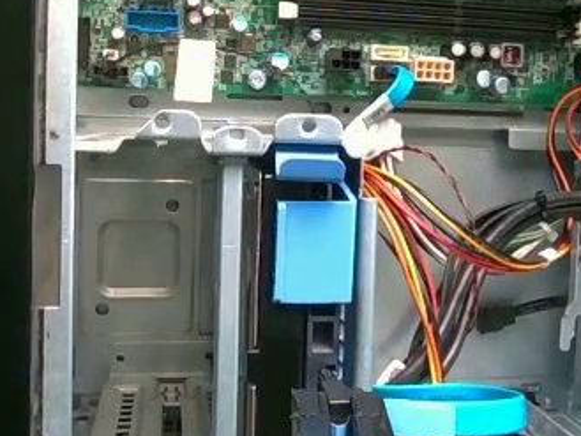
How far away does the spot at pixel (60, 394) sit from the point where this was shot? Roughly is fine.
Roughly 0.16 m.
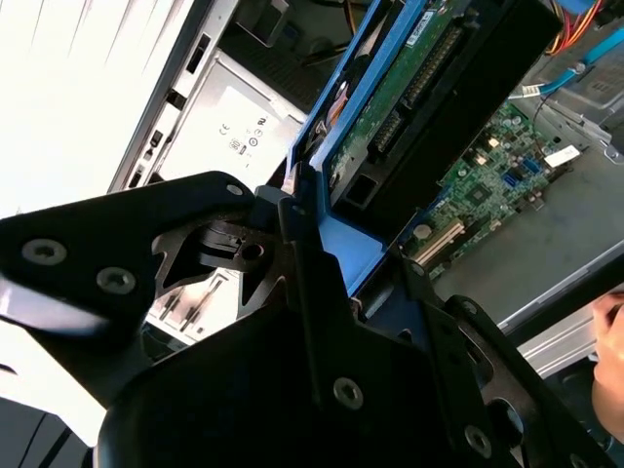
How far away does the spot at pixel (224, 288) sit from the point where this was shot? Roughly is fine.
Roughly 0.57 m.
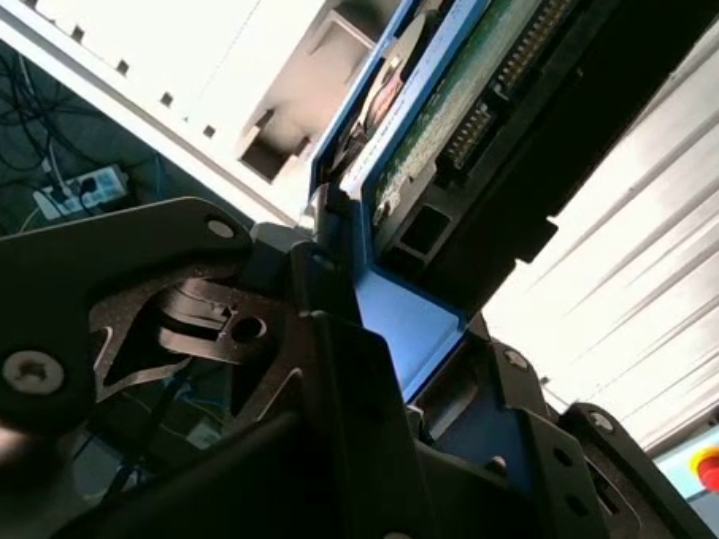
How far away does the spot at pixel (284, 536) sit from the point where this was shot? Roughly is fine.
Roughly 0.07 m.
